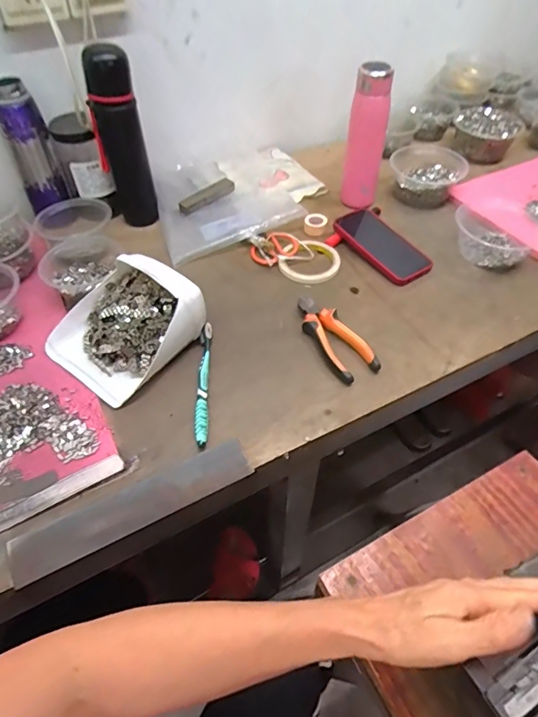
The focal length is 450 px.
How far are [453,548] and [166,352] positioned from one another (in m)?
0.394

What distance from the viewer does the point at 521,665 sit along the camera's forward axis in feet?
1.012

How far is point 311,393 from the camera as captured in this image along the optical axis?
56.1 cm

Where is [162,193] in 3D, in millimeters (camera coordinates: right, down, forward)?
(-183, -283, 776)

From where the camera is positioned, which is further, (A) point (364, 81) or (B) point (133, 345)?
(A) point (364, 81)

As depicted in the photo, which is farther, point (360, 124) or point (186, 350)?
point (360, 124)

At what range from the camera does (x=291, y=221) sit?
75.4cm

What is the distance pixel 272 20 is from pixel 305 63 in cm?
9.7

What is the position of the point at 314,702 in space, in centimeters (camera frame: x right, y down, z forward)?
(5.1, 38.3, 50.3)

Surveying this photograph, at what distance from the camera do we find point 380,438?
4.058 ft

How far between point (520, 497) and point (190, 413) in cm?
39.3

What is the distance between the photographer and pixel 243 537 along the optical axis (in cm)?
96.0

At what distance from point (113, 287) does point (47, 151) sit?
0.288 metres

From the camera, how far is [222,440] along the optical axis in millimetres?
520

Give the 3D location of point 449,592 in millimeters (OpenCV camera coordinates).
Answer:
(130, 169, 326)

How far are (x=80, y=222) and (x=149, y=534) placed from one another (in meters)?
0.555

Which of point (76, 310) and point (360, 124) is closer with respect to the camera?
point (76, 310)

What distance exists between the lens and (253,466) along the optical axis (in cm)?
50.2

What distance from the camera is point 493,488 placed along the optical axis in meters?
0.524

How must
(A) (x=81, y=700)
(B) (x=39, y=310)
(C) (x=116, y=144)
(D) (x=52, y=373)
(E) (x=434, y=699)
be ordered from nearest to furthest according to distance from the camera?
1. (A) (x=81, y=700)
2. (E) (x=434, y=699)
3. (D) (x=52, y=373)
4. (B) (x=39, y=310)
5. (C) (x=116, y=144)

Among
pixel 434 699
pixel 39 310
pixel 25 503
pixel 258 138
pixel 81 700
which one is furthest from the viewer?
pixel 258 138

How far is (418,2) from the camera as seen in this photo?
0.874 m

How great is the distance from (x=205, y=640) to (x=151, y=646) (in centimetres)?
3.8
